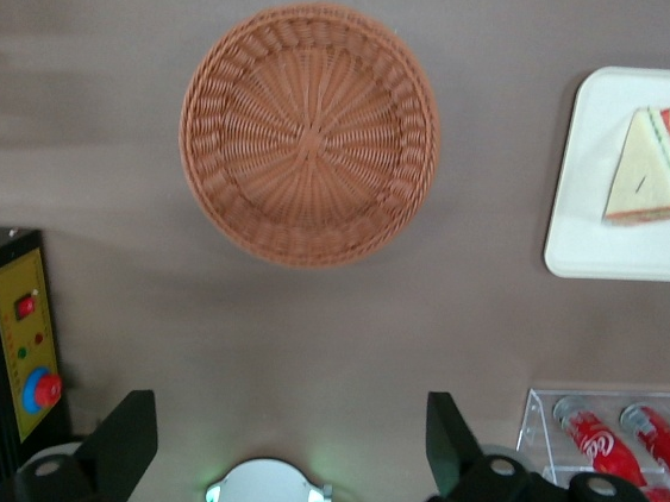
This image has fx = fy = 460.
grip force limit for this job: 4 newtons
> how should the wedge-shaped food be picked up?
grip it gently by its sides so it doesn't get squashed.
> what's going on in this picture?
it's a view down onto a grey surface with a round woven basket, a white plate holding a wedge-shaped piece of food, some red coca-cola bottles in a clear container, and a yellow and black control box, with dark gripper fingers at the bottom.
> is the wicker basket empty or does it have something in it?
the basket is empty.
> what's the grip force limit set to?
4 newtons
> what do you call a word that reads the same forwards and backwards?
it's called a palindrome.
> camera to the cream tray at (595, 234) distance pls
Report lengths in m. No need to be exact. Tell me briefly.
Somewhere near 0.62 meters.
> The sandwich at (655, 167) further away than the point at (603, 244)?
No.
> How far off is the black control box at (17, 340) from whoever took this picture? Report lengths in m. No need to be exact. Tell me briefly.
Approximately 0.55 meters.
